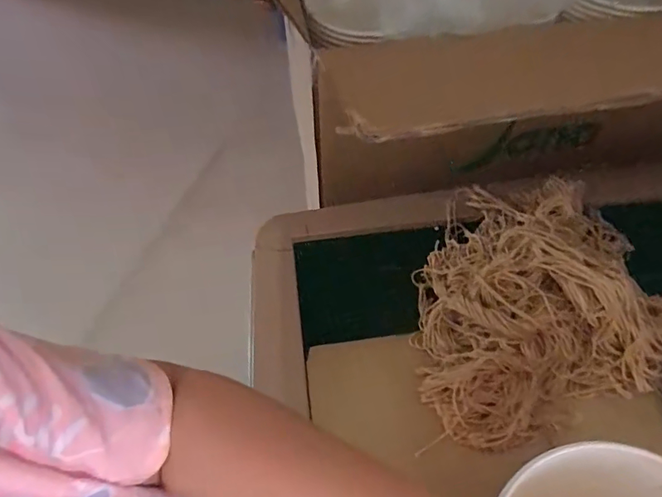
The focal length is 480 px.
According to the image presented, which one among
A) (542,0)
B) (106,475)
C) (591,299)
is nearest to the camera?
(106,475)

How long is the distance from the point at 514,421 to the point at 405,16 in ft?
1.41

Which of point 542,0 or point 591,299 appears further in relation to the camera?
point 542,0

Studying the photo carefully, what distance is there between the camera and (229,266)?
1.67m

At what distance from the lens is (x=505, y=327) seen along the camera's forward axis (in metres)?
0.42

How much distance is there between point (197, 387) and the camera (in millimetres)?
341

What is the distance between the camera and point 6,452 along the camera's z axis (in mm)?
226

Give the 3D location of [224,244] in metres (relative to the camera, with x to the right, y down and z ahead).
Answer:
(-0.363, -0.014, 1.664)

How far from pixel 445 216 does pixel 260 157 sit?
86.8 cm

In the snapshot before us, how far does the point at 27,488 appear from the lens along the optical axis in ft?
0.76

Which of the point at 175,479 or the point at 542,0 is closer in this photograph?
the point at 175,479

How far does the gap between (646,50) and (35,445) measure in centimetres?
84.6

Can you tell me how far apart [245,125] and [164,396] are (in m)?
1.02

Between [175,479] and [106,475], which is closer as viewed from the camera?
[106,475]

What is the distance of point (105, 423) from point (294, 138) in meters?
1.04

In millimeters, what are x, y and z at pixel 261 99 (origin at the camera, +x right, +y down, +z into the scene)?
(-162, -352, 1144)

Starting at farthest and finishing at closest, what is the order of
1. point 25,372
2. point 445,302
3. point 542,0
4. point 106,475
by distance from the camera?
point 542,0 → point 445,302 → point 106,475 → point 25,372

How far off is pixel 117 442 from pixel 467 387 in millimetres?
285

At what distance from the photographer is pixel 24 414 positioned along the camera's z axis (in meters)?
0.23

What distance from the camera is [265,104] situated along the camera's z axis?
3.784 feet

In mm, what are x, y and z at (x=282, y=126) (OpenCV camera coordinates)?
(-122, -309, 1226)

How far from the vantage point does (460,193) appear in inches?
22.53

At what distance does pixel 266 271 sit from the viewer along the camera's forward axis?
1.866 feet
